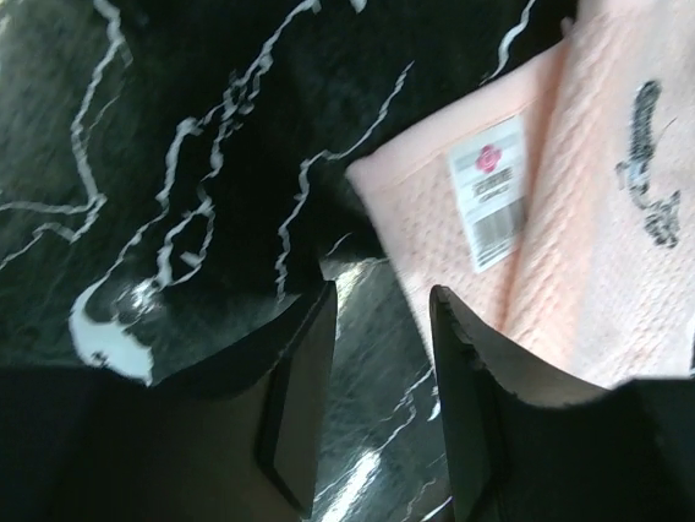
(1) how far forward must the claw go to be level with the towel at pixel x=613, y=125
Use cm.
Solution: 5.8 cm.
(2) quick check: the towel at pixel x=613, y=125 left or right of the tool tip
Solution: Right.
